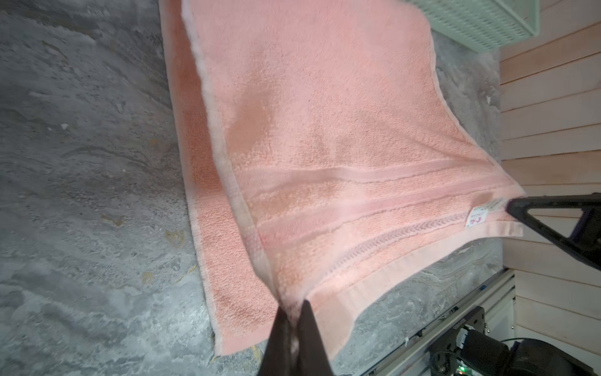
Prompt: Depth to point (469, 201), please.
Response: 22.7 cm from the camera.

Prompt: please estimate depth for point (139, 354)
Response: Its depth is about 16.5 cm.

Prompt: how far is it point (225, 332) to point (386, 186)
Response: roughly 19.4 cm

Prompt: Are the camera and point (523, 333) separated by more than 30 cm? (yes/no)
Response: Yes

